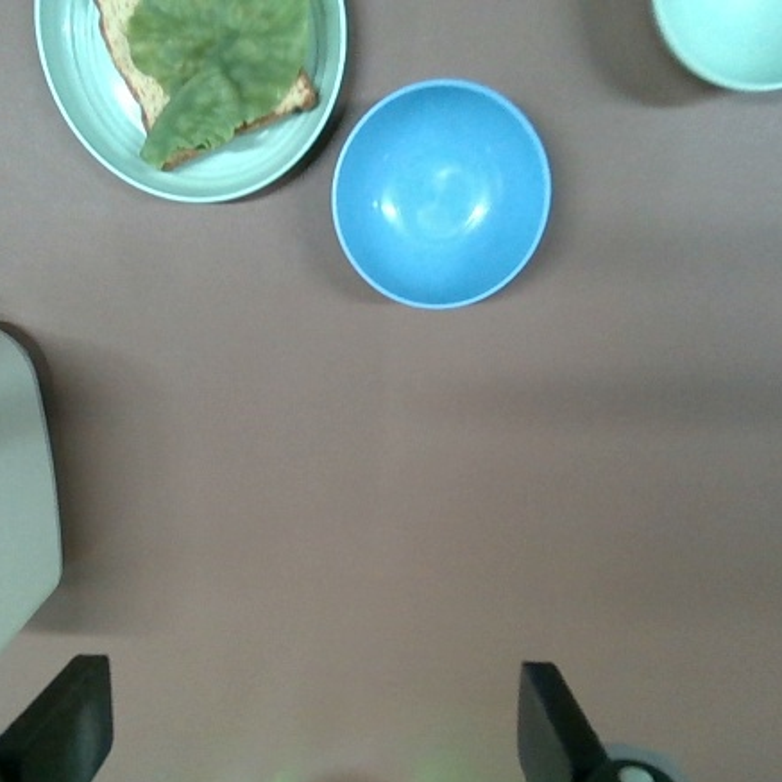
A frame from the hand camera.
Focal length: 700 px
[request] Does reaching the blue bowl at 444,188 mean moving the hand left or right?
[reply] right
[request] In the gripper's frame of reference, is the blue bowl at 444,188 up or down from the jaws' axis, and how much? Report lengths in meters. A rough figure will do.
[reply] up 0.20 m
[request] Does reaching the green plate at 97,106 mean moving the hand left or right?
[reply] left
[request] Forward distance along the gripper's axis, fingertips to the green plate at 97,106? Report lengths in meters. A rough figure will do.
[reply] about 0.32 m
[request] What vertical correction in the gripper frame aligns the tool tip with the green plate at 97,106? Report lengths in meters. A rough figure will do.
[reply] up 0.26 m
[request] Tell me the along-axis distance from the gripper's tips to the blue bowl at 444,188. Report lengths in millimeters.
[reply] about 320 mm
